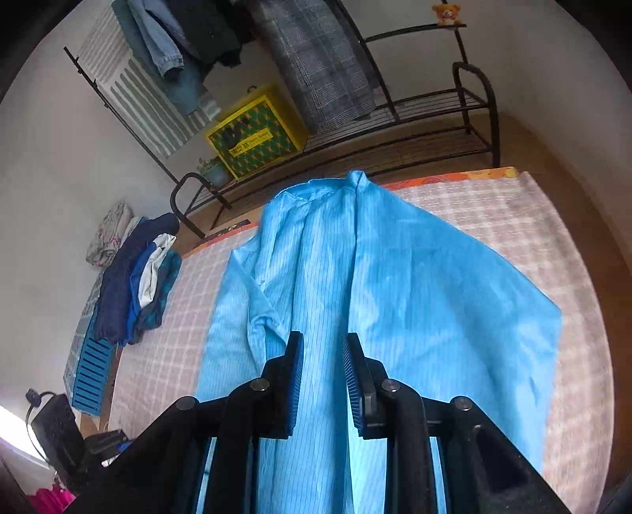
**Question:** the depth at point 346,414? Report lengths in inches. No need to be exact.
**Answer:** About 9 inches.

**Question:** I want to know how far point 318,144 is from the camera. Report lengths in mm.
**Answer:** Depth: 831 millimetres.

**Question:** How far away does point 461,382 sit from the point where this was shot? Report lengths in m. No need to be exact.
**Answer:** The camera is 0.19 metres from point 461,382.

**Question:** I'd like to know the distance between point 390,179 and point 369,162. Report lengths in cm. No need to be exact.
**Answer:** 18 centimetres

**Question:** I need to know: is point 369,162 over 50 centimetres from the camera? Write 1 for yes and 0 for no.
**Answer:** 1

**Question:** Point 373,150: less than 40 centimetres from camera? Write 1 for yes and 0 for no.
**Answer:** 0

